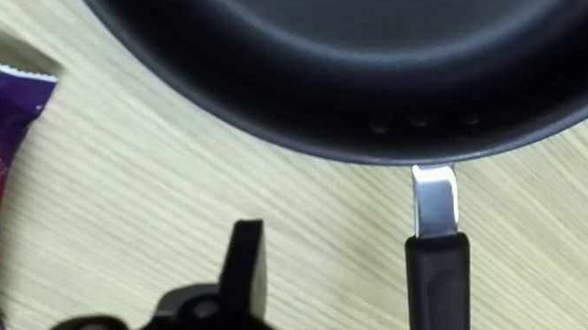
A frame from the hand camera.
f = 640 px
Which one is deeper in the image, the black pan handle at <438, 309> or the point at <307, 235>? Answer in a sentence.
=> The point at <307, 235> lies farther out.
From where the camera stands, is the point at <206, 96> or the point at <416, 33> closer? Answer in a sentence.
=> The point at <206, 96> is closer to the camera.
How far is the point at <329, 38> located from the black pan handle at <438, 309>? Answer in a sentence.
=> I get 123 millimeters.
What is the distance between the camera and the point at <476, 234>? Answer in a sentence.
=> I'd estimate 339 millimeters.
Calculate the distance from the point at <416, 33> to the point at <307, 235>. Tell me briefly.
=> Looks like 114 millimeters.
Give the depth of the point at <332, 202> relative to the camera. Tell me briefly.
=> 319 millimeters, roughly.
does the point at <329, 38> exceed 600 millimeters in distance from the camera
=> No.
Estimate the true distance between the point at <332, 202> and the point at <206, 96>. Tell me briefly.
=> Approximately 113 millimeters.
